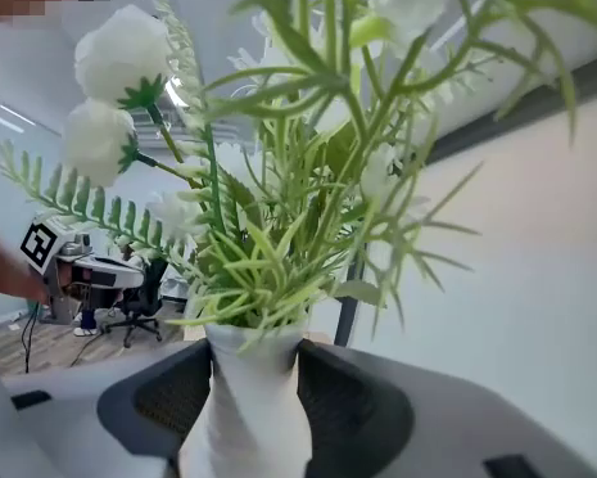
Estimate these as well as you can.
<question>What's the depth of the spot at pixel column 425, row 334 in this frame, in metres? Leave out the unit.</question>
<answer>0.785</answer>
<question>By how much does the camera's distance to the spot at pixel column 367, row 336 exceed its distance to the spot at pixel column 125, row 275, in metres? Leave out the unit.</question>
<answer>0.967</answer>
<question>In this picture, how far from the camera is the spot at pixel column 407, row 328, in metres? Leave out the unit.</question>
<answer>0.895</answer>
<question>What's the distance between the spot at pixel column 407, row 356 and the spot at pixel column 367, row 336, in metres? Leave out the unit.</question>
<answer>0.349</answer>
<question>In the actual world, the spot at pixel column 125, row 275 is how far from the spot at pixel column 425, row 334, in metres? Leave out the unit.</question>
<answer>1.079</answer>
<question>How far is the spot at pixel column 407, row 328 from the spot at pixel column 398, row 356, in metres? Leave out the unit.</question>
<answer>0.157</answer>
